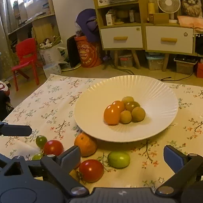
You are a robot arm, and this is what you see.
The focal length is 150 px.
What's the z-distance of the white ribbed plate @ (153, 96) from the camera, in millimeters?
317 millimeters.
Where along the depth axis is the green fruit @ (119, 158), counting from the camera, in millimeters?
211 millimeters.
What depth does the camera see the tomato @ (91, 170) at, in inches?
7.8 inches.
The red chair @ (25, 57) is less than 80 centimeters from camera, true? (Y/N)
N.
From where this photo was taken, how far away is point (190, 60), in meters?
0.967 meters.
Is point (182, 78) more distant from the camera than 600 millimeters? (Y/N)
Y.
